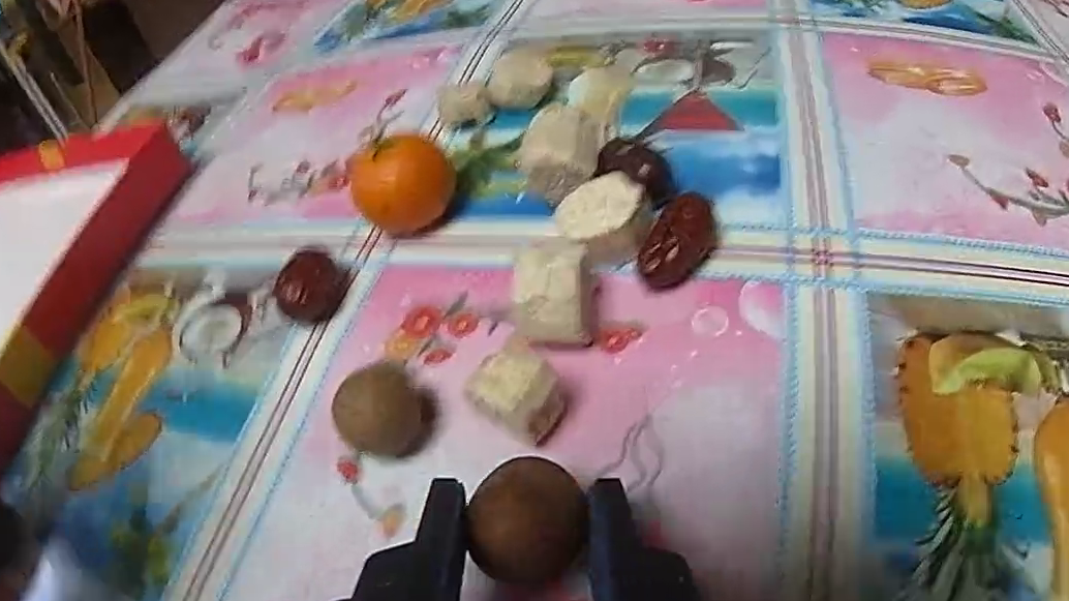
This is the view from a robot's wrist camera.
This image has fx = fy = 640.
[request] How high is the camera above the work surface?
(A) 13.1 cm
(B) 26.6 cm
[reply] A
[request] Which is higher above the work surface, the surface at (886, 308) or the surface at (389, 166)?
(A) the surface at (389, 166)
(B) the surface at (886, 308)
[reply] A
